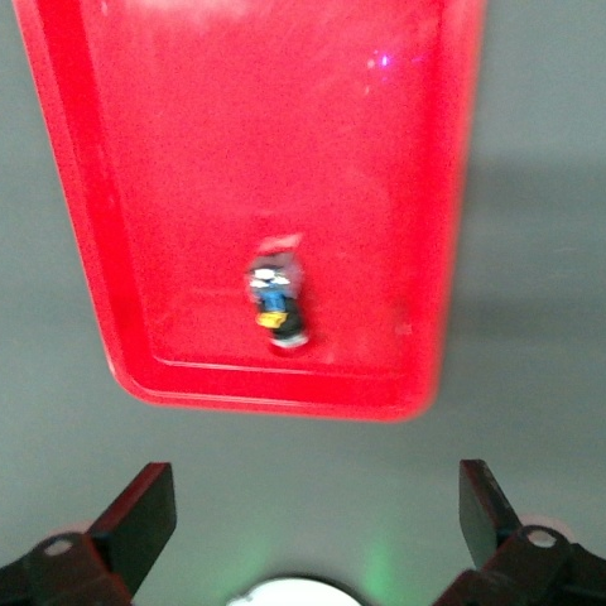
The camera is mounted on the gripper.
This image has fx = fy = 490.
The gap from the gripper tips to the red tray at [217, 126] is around 10.3 inches.
